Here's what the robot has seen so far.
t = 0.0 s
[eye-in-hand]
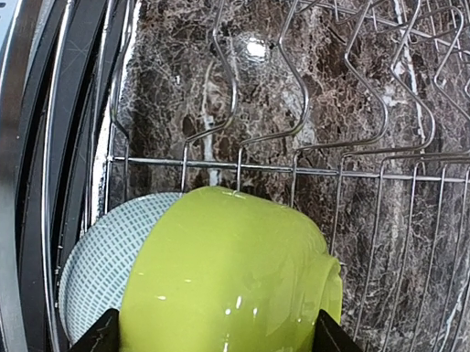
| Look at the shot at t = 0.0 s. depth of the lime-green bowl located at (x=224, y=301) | 3.2 inches |
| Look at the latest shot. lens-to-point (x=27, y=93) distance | 6.6 inches |
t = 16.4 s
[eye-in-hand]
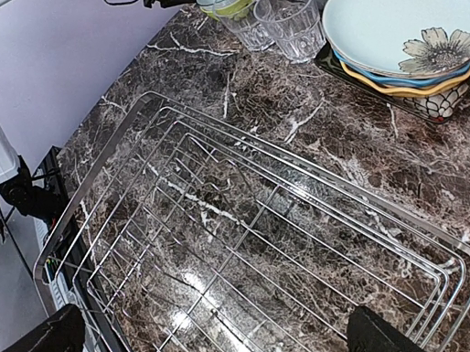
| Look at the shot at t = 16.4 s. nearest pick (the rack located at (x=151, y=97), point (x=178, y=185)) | point (x=178, y=185) |
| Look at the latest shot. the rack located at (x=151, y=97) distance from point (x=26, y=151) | 15.3 inches |
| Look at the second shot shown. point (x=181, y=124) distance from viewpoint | 19.3 inches |
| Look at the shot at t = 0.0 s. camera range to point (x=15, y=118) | 6.5 inches |
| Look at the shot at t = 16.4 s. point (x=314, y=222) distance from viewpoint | 12.9 inches |
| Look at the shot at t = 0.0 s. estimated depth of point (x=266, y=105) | 7.8 inches |
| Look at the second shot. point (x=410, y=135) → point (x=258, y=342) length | 10.9 inches |
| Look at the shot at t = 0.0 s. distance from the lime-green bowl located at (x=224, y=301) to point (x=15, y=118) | 6.9 inches |
